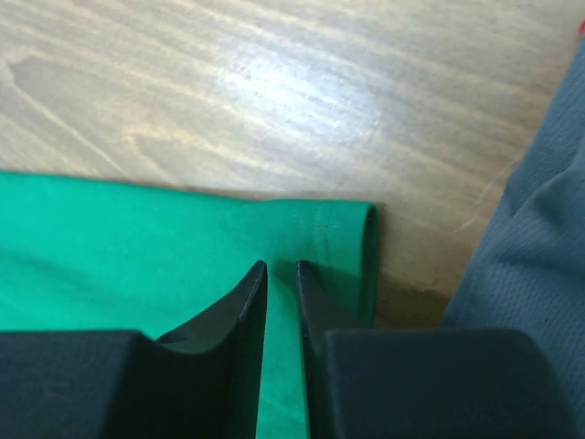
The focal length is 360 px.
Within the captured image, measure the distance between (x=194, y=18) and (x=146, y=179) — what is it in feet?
0.260

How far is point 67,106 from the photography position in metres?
0.198

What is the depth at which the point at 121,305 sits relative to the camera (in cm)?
20.3

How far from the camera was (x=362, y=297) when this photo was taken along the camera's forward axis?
140mm

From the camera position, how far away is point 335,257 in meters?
0.140

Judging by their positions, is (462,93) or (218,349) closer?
(218,349)

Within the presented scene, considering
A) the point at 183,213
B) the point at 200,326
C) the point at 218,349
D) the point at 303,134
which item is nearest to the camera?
the point at 218,349

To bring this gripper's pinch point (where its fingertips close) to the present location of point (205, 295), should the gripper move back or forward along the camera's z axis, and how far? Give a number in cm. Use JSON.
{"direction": "forward", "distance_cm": 3.1}

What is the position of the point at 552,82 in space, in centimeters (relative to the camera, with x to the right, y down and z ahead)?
(7.8, -4.2, 10.8)

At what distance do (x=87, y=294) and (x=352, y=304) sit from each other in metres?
0.160

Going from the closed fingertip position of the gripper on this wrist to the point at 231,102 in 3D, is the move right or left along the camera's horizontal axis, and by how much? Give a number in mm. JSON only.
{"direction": "left", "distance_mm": 21}

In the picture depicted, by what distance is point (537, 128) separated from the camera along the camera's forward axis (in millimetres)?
111

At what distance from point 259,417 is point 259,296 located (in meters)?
0.095

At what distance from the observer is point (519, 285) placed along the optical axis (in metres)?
0.076

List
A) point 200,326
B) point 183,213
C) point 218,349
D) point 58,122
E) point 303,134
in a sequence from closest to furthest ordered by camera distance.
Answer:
point 218,349 → point 200,326 → point 303,134 → point 183,213 → point 58,122

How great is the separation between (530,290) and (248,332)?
0.216 feet

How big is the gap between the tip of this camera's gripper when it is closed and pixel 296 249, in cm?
1.1

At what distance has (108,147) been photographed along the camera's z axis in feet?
0.624

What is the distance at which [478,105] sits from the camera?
0.117 meters

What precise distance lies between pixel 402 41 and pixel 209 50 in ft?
0.267

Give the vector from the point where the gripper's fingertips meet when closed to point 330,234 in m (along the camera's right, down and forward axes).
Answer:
(0.020, -0.015, -0.010)

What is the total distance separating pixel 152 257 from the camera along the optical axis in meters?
0.188

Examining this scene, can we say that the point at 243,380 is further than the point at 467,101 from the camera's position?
No

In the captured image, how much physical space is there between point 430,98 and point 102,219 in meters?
0.172

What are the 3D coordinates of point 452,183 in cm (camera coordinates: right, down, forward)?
(5.5, -1.3, 12.4)

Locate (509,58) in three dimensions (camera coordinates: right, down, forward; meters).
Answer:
(0.067, -0.051, 0.111)

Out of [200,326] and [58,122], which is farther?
[58,122]
